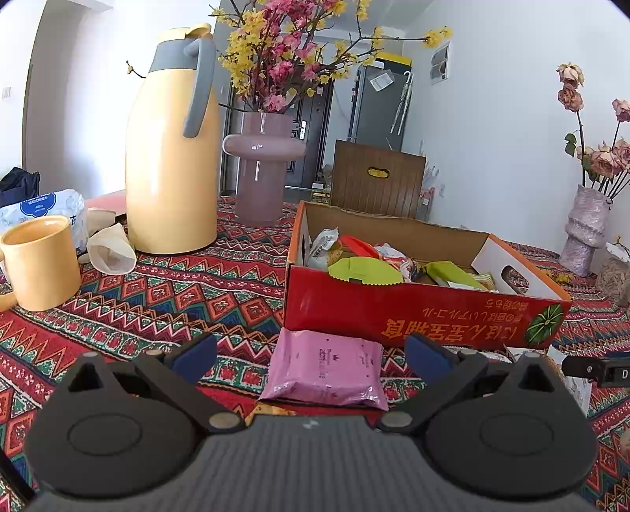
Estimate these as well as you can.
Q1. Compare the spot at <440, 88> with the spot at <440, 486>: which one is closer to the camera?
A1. the spot at <440, 486>

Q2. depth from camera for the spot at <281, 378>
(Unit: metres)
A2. 0.188 m

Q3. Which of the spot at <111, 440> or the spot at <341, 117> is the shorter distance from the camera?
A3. the spot at <111, 440>

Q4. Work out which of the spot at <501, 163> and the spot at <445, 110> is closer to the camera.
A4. the spot at <501, 163>

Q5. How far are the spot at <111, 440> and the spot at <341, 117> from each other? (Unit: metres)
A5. 4.713 m

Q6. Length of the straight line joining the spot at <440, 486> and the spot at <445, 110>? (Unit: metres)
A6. 2.327 m

